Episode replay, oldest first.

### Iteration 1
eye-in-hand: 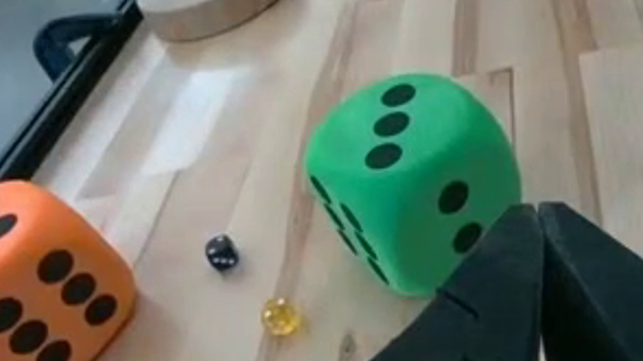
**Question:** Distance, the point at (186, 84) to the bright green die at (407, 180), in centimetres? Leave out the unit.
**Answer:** 33.5

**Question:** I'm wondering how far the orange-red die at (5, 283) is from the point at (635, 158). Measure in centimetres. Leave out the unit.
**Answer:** 31.3

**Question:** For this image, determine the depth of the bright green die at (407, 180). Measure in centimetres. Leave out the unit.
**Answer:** 30.2


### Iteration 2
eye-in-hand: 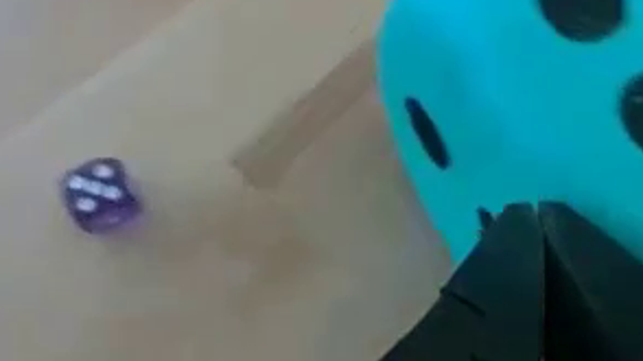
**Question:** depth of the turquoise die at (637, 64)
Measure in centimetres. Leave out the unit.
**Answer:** 11.0


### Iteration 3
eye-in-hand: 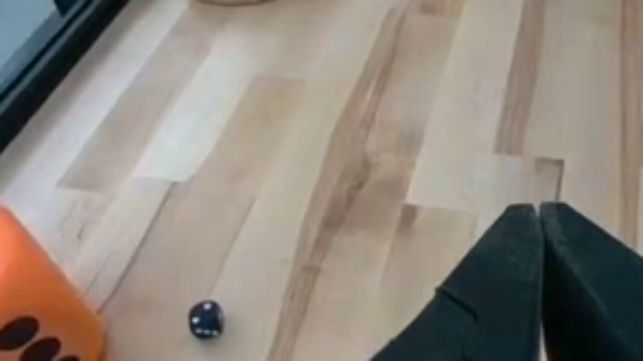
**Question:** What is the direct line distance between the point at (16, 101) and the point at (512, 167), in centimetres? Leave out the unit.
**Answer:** 33.4

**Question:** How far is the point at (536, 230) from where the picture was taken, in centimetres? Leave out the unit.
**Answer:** 9.1

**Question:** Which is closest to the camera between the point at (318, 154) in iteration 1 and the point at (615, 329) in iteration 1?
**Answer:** point at (615, 329) in iteration 1

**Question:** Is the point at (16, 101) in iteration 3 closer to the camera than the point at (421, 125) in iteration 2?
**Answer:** No


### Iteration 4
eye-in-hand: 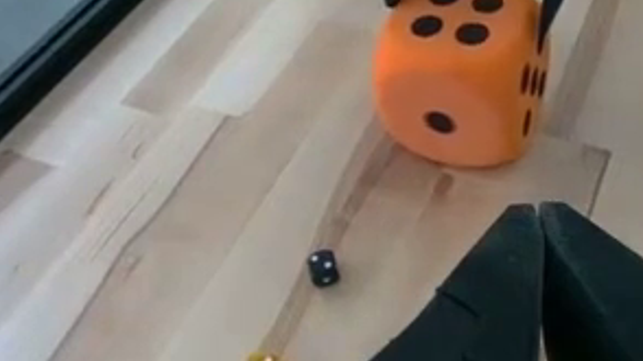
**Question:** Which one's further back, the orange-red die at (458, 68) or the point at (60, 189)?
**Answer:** point at (60, 189)

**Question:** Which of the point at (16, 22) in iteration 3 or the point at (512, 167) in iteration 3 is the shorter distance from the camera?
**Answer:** point at (512, 167) in iteration 3

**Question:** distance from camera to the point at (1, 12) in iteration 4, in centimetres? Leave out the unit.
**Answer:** 223.7

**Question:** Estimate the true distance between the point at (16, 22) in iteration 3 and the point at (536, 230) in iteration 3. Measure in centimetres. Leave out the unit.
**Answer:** 250.2

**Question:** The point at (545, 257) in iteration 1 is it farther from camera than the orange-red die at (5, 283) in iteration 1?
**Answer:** No

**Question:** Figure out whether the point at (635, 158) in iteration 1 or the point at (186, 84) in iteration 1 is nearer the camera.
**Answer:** point at (635, 158) in iteration 1

